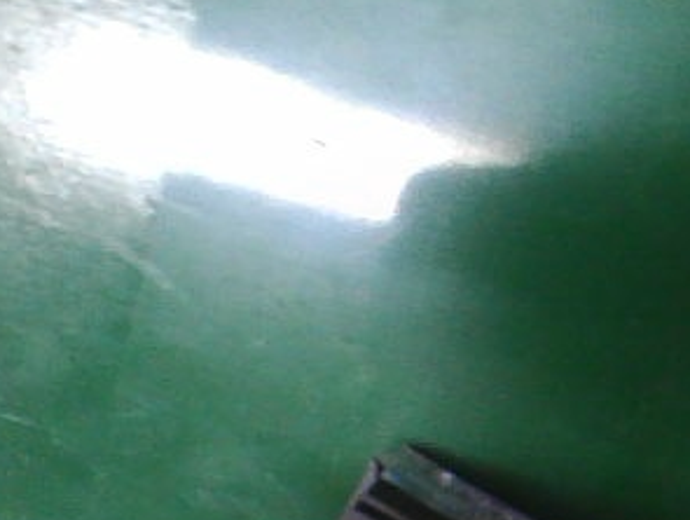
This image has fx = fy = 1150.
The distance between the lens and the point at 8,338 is 17.5 centimetres.
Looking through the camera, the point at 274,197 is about 16.7 centimetres away.
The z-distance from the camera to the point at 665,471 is 16.0 centimetres.
